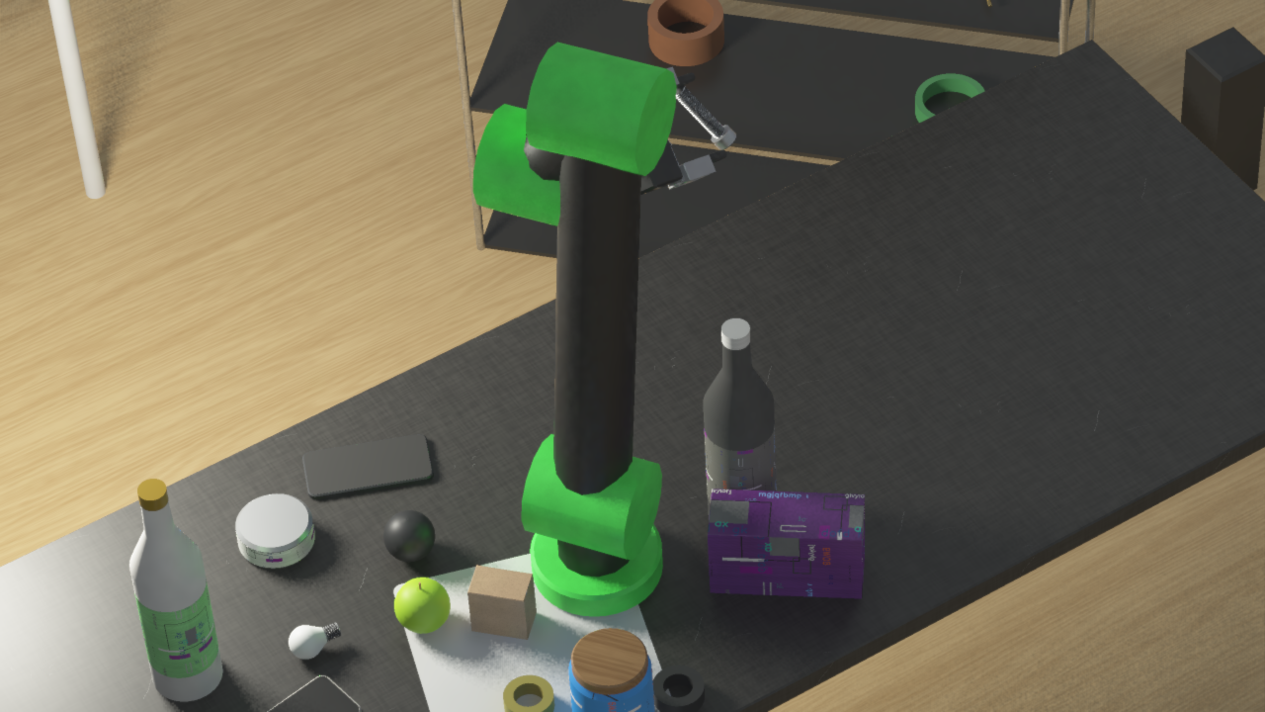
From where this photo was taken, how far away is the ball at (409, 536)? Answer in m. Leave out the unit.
4.59
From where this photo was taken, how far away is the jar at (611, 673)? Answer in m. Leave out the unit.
4.36
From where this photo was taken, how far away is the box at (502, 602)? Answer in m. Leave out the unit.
4.51
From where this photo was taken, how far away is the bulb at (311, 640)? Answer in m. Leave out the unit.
4.52
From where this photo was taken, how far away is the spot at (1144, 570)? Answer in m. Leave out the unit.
5.42
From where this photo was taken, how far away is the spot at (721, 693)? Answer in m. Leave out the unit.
4.49
